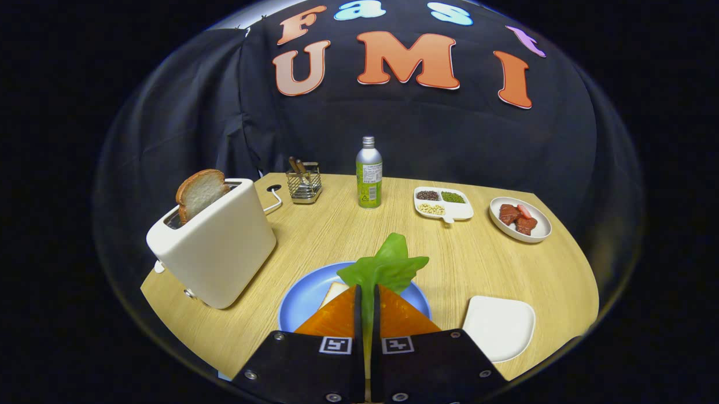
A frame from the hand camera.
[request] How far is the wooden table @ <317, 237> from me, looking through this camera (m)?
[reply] Roughly 0.399 m from the viewpoint.
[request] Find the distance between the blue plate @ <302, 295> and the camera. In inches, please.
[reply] The camera is 9.4 in from the blue plate @ <302, 295>.
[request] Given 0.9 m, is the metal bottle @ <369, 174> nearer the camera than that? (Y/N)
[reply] Y.
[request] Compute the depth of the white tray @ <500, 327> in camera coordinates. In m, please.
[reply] Looks like 0.158 m.
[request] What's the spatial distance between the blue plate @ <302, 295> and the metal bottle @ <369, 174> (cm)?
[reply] Best guess: 33.0 cm.
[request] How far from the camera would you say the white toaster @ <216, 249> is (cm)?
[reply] Somewhere near 20.4 cm.
